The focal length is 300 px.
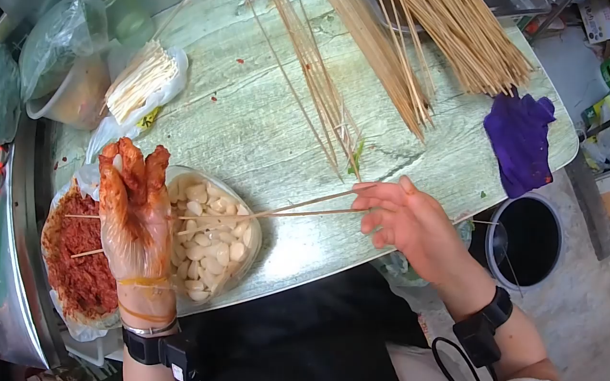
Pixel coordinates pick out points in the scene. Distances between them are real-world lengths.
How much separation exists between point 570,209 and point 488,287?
0.980 metres

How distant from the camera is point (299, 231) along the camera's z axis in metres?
0.368

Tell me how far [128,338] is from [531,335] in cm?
45.1

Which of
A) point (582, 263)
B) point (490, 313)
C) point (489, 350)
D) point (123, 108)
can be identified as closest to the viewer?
point (489, 350)

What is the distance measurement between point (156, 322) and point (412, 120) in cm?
39.5

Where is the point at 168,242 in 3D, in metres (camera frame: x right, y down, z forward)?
(-0.142, 0.056, 0.280)

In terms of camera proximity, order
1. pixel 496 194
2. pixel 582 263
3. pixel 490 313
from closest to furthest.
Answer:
1. pixel 490 313
2. pixel 496 194
3. pixel 582 263

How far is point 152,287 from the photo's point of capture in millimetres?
250

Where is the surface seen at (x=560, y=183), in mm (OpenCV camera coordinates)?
(958, -1, 812)

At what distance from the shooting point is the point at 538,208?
701 millimetres

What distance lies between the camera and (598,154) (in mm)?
937

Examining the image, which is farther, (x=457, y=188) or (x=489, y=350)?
(x=457, y=188)

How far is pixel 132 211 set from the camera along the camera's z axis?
265 millimetres

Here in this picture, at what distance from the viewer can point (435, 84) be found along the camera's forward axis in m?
0.380

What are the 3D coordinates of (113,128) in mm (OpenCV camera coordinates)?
(-318, -89, 401)

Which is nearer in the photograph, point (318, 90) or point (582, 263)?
point (318, 90)

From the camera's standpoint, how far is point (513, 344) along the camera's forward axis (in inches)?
9.40

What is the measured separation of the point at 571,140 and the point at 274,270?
1.672 ft

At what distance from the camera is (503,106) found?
0.346m

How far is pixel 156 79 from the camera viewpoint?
40.0 cm

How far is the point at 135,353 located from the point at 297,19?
0.512 meters

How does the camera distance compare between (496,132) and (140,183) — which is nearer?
(140,183)

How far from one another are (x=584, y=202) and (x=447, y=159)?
1.027 metres
